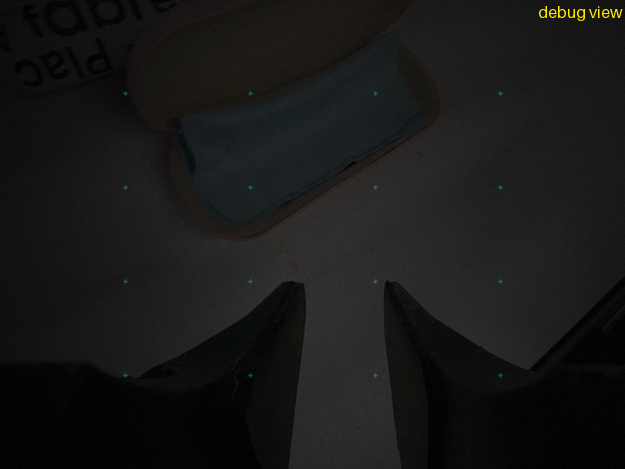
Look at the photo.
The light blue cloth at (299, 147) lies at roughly 22.9 cm from the camera.
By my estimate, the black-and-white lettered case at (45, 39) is 16.0 cm from the camera.
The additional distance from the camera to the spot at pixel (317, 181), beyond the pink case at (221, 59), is 4.2 cm.
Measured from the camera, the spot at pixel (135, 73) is 15.4 cm away.
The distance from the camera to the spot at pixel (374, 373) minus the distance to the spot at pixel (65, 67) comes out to 10.8 cm.
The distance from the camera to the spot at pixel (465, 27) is 29.0 cm.
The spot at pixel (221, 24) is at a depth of 16.5 cm.
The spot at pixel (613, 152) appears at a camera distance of 38.5 cm.
